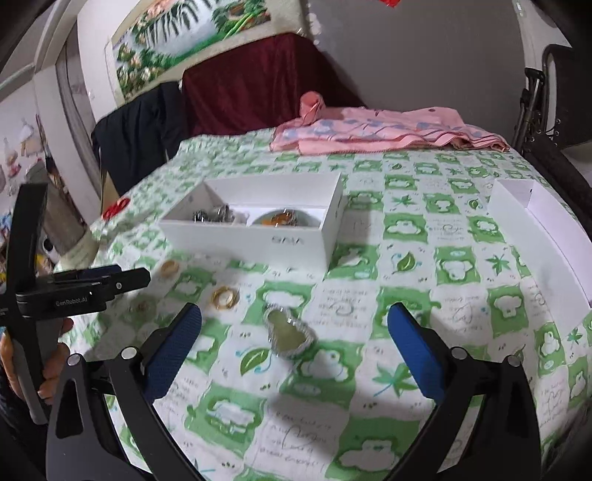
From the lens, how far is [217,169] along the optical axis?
0.426 m

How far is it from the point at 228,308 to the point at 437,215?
0.734 ft

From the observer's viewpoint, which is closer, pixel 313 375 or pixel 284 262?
pixel 313 375

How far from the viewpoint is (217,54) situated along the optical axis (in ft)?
1.569

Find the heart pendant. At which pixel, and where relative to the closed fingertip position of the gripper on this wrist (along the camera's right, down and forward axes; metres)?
[290,333], offset (-0.003, 0.025, 0.017)

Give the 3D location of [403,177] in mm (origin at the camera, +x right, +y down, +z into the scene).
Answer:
(149, -89, 278)

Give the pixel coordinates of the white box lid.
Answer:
[547, 225]

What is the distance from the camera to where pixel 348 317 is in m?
0.148

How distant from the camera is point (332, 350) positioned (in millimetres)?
133

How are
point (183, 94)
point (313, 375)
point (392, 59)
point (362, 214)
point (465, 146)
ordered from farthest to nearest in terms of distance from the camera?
point (183, 94)
point (392, 59)
point (465, 146)
point (362, 214)
point (313, 375)

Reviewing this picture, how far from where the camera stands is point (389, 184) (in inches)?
10.56

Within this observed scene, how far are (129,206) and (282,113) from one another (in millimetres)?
449

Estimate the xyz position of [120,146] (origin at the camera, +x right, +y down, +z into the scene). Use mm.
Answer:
(-766, -421, 720)

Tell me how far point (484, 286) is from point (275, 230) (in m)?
0.177

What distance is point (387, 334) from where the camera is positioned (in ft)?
0.431

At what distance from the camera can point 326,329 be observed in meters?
0.145

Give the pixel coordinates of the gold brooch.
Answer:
(225, 297)

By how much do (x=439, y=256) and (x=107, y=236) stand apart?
1.653ft

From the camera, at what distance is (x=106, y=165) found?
0.751m
